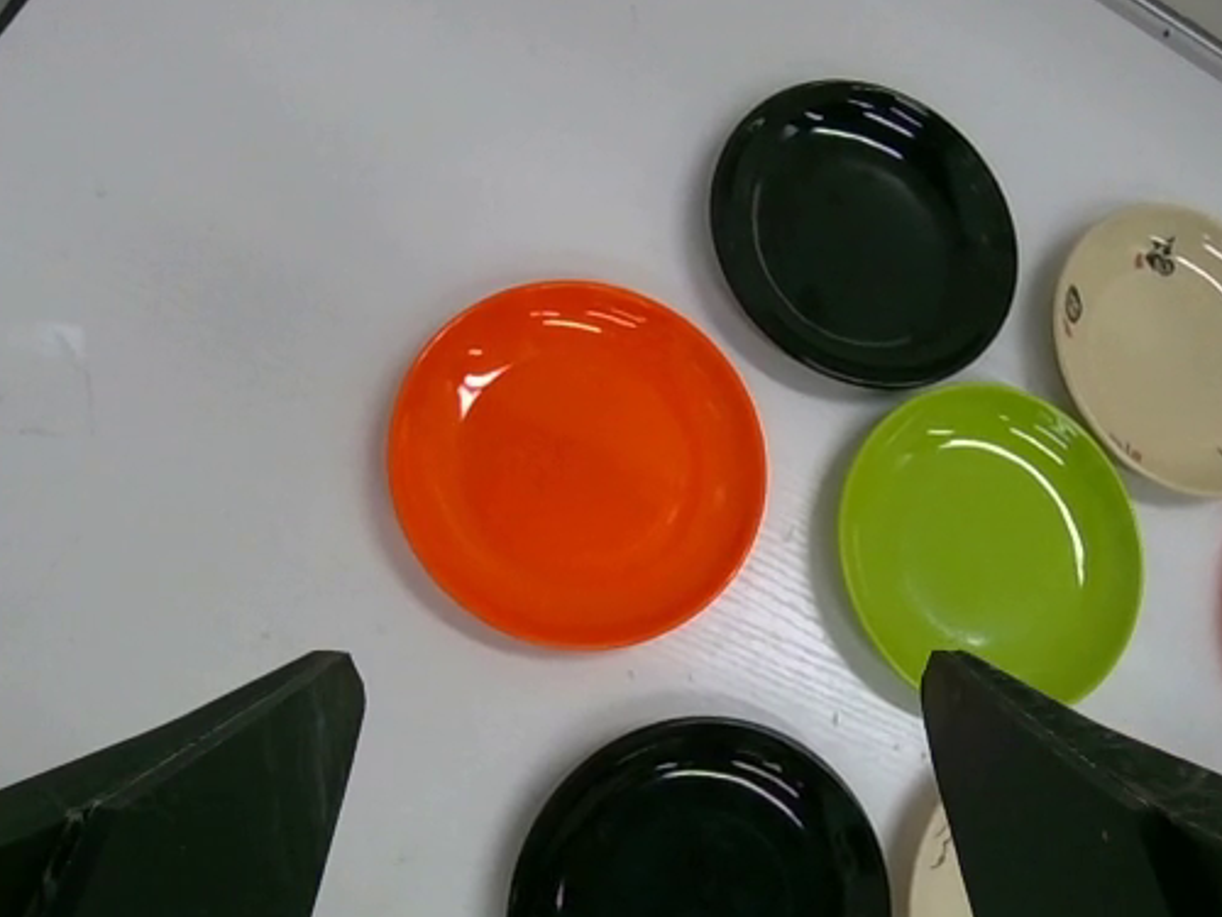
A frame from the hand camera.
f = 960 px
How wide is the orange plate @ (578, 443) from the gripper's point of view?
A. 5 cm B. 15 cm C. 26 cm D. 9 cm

B

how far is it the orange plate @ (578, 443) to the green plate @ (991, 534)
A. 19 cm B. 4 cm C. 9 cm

A

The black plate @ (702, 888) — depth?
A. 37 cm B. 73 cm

A

